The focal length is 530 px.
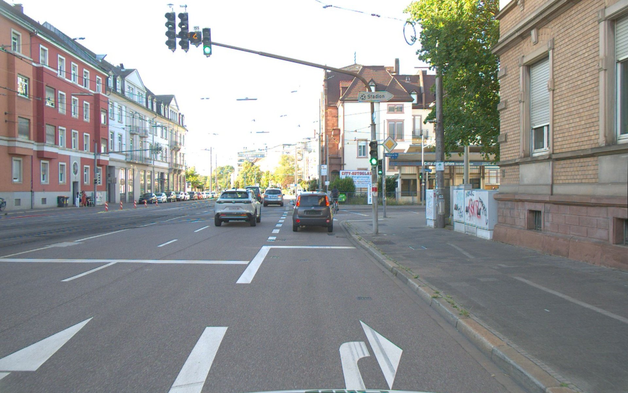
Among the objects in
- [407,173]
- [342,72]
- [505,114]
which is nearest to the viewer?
[505,114]

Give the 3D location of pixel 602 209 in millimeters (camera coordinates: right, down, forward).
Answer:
(5230, 284, 9727)

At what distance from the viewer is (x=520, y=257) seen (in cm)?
1114

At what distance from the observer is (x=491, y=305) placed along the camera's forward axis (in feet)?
22.5

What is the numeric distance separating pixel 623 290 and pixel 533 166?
548 centimetres

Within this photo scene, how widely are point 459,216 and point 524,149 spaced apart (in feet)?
17.0

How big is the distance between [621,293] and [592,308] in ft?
3.75

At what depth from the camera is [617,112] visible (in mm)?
9591

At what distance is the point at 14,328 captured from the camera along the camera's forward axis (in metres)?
5.92

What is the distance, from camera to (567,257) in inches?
424

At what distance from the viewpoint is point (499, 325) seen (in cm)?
581

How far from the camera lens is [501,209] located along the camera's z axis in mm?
14674

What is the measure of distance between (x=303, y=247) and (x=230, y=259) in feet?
11.0

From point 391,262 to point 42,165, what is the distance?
45.9 meters

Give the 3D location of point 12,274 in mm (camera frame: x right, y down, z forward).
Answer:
(-5701, 1438, 9831)

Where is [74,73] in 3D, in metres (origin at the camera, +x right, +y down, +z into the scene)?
(-25.88, -12.12, 55.89)

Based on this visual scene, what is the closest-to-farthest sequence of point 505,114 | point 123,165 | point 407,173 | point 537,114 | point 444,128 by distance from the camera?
point 537,114 → point 505,114 → point 444,128 → point 407,173 → point 123,165

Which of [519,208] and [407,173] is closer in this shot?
[519,208]

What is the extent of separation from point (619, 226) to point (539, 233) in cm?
286

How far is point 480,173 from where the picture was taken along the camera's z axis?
64.6 meters

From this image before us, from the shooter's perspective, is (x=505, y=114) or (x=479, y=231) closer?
(x=505, y=114)

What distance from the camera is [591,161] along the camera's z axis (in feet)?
33.5

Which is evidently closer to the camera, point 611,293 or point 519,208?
point 611,293
